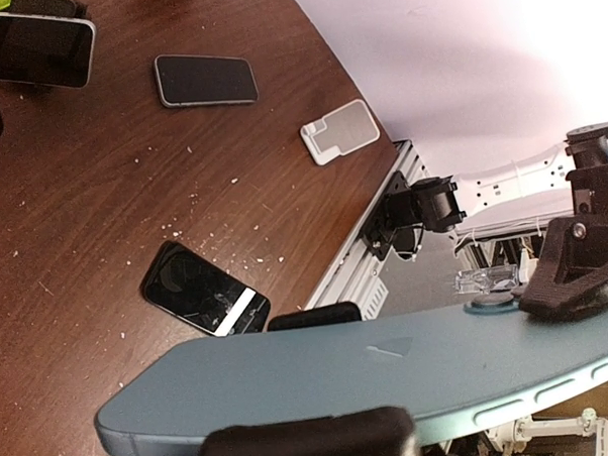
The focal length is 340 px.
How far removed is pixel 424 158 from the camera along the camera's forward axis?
2.455ft

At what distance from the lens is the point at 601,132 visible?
0.337 metres

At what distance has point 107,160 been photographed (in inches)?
12.24

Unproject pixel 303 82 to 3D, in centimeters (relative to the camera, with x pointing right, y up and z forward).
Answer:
(-0.2, 24.3, 53.2)

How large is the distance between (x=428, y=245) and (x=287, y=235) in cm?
38.0

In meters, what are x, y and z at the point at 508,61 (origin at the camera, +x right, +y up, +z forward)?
(0.382, 0.320, 0.509)

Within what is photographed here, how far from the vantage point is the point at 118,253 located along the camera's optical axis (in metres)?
0.305

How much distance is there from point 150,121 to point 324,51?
1.267 ft

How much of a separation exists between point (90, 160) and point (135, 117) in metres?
0.074

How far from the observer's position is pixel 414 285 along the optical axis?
0.631m

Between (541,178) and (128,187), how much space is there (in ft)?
1.771

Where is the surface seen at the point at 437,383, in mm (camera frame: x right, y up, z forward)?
(26, -31, 59)

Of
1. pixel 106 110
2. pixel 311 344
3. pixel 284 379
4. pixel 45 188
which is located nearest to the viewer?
pixel 284 379

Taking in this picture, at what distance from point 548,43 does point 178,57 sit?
61.8cm

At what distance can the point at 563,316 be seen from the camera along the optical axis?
0.073 metres

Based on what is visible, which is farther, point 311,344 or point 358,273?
point 358,273

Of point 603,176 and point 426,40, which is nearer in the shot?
point 603,176

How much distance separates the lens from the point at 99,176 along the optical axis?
30.3cm

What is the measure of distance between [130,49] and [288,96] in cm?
24.8

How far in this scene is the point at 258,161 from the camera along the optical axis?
44.3 centimetres

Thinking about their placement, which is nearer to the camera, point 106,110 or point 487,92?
point 106,110

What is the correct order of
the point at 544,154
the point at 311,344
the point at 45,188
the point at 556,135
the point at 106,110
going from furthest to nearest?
the point at 556,135 → the point at 544,154 → the point at 106,110 → the point at 45,188 → the point at 311,344

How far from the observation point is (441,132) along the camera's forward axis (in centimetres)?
68.2
